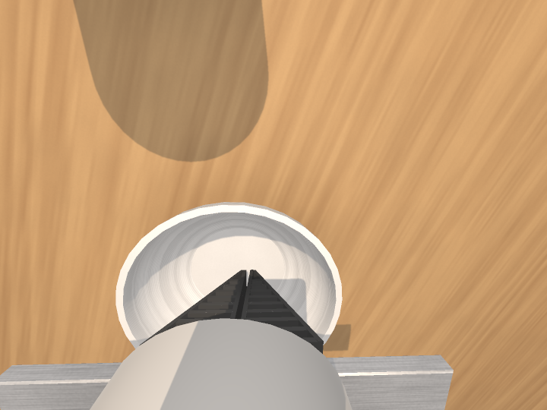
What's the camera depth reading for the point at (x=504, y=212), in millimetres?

143

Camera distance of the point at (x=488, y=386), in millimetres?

197

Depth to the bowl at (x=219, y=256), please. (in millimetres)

132

